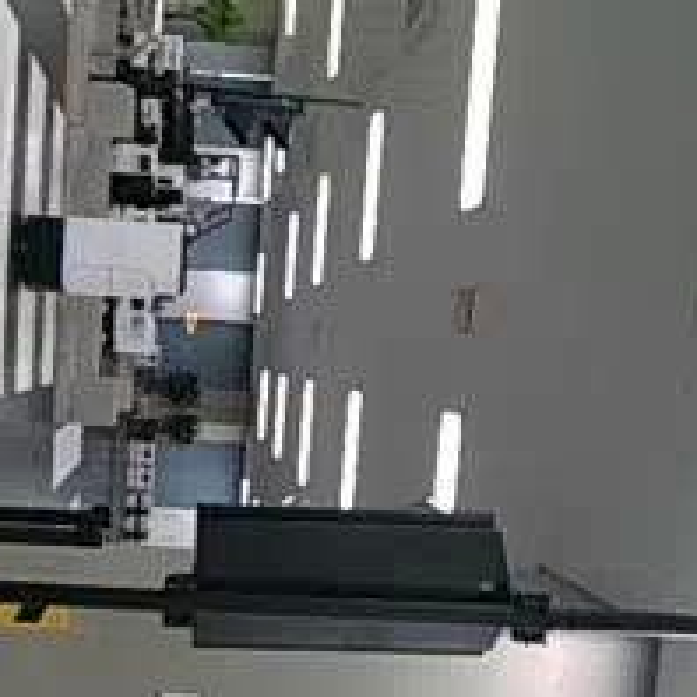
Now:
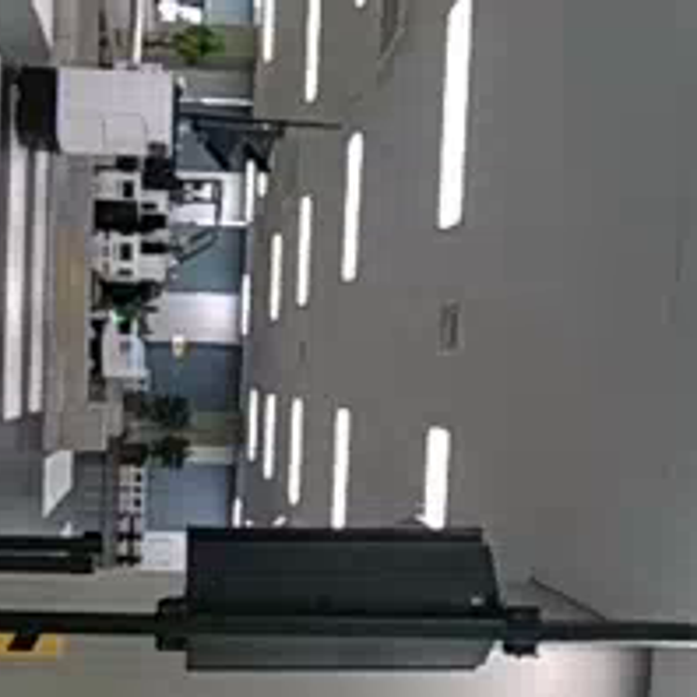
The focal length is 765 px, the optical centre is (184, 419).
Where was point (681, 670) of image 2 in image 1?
[689, 662]
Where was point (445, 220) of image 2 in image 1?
[466, 202]
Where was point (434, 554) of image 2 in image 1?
[445, 539]
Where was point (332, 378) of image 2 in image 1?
[346, 359]
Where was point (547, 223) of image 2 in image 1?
[571, 207]
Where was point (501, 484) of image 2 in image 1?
[513, 470]
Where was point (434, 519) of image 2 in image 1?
[445, 503]
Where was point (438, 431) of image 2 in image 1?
[451, 415]
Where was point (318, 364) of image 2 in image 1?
[331, 345]
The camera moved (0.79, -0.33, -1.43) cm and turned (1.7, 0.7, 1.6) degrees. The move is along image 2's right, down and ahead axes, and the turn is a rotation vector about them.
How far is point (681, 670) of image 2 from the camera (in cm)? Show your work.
In image 1: (689, 662)
Lens distortion: too large to triangulate
Depth ~ 230.5 cm
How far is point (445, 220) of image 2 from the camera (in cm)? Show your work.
In image 1: (466, 202)
Lens distortion: small
Corrected for the turn = (466, 202) rotated by (-1.7, -0.7, -1.6) degrees = (447, 220)
Shift in x = 447 - 445 = 2 px, too small to triangulate
Depth ~ 453.6 cm
